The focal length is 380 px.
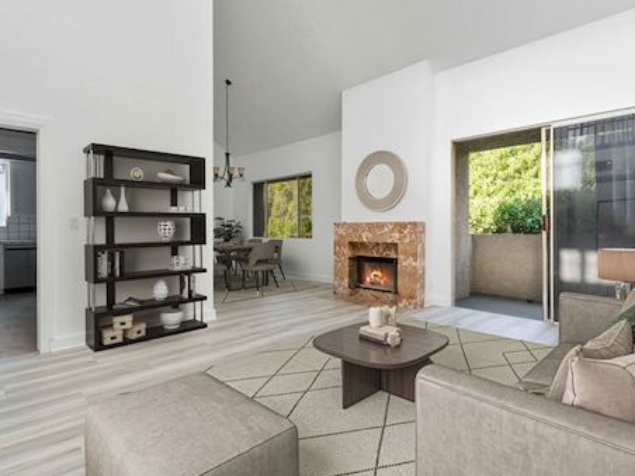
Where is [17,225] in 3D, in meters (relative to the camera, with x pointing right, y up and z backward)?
(-5.30, 0.23, -6.40)

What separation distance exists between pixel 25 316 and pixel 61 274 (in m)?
1.81

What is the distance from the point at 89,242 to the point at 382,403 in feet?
9.67

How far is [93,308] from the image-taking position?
3460 millimetres

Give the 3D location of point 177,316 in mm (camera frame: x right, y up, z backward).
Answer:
(-1456, -808, -3883)

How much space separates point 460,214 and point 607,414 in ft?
15.9

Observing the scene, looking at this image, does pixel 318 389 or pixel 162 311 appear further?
pixel 162 311

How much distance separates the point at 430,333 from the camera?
2.67 metres

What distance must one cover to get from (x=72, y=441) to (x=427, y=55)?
5258 mm

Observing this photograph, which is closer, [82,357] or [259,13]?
[82,357]

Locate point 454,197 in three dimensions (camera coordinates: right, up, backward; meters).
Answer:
(1.84, 0.56, -5.14)

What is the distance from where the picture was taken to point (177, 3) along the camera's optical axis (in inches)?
158

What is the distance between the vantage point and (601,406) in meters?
1.08

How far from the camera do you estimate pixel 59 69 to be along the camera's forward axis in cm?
329

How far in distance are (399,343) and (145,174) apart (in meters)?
3.14

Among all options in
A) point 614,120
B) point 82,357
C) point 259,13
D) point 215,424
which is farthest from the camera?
point 259,13

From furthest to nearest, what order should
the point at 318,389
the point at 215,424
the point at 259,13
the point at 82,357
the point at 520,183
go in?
the point at 520,183 > the point at 259,13 > the point at 82,357 > the point at 318,389 > the point at 215,424

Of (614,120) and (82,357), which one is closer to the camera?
(82,357)

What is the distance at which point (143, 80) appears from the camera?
3814 millimetres

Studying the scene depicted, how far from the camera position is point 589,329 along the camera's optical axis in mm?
2524

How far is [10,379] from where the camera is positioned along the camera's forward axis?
8.83 ft

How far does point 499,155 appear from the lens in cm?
816

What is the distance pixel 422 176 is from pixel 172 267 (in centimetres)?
333
